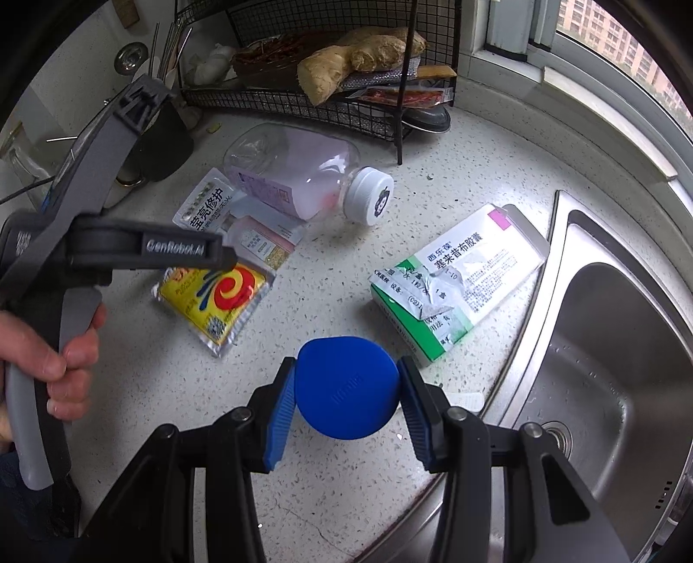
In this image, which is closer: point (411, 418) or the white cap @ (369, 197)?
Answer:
point (411, 418)
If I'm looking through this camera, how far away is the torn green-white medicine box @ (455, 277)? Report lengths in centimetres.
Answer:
15.0cm
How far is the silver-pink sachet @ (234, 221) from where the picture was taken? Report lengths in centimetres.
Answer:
21.1cm
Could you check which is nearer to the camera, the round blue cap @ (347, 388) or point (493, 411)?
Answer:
the round blue cap @ (347, 388)
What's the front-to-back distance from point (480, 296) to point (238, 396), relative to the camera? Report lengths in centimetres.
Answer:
2.7cm
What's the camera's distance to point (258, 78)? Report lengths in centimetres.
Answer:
23.4cm
